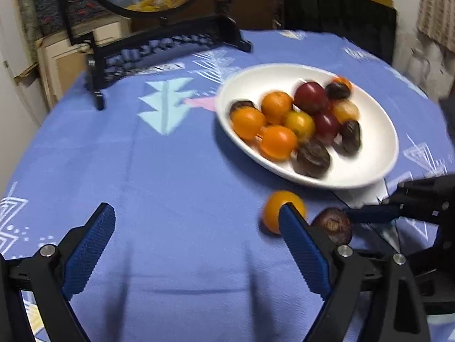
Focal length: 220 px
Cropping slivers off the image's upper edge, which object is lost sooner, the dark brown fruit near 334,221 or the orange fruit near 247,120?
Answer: The orange fruit.
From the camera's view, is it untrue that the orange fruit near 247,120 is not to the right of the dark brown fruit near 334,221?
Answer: No.
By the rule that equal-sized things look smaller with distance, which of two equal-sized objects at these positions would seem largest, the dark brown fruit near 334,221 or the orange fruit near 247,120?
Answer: The dark brown fruit.
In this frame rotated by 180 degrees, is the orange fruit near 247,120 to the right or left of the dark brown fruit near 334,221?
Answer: Right.
